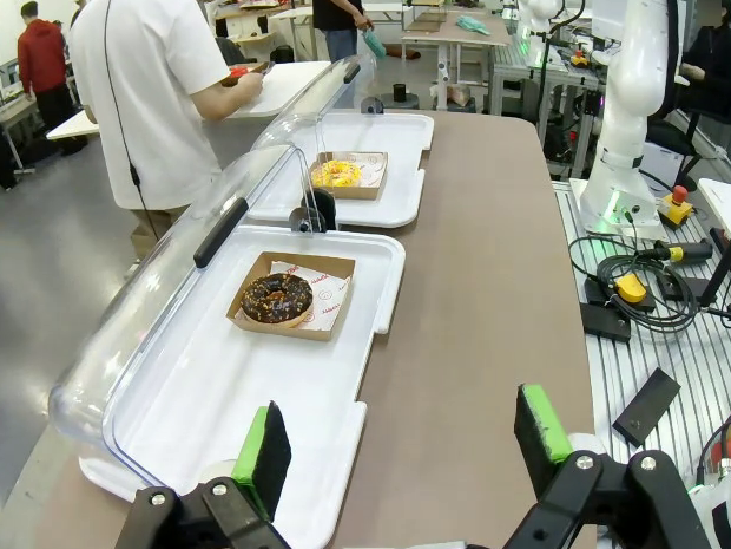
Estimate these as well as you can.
Depth reading at the chocolate donut at (276, 299)? Answer: Depth: 53.8 cm.
how far the chocolate donut at (276, 299) from the yellow-glazed donut at (336, 171) Answer: Roughly 32.4 cm in a straight line.
the depth at the yellow-glazed donut at (336, 171)? Answer: I'd say 76.8 cm.
